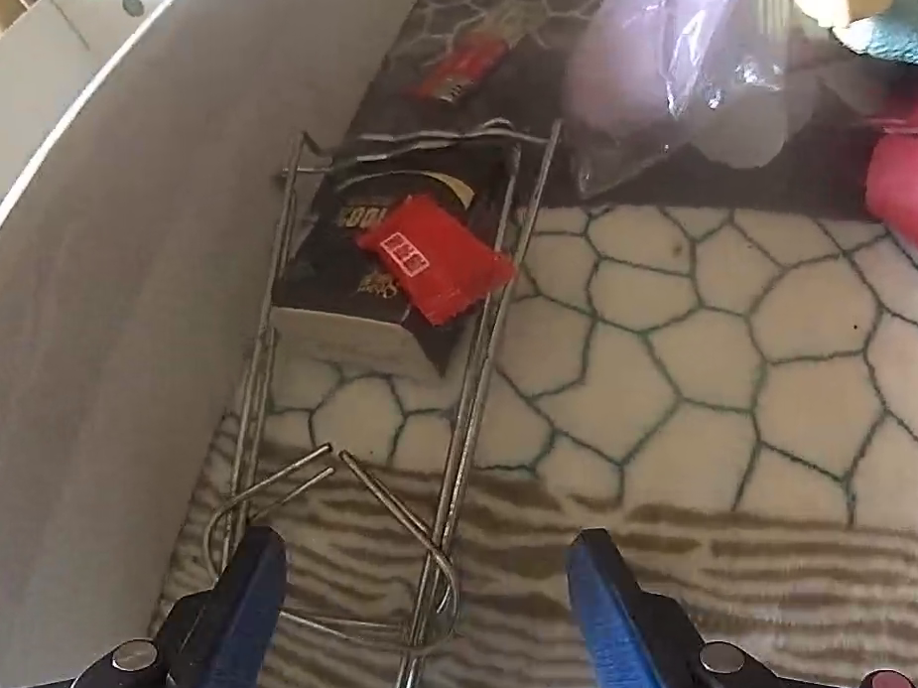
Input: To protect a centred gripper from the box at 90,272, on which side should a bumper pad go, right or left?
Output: left
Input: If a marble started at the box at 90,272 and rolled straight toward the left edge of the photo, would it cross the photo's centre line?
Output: no
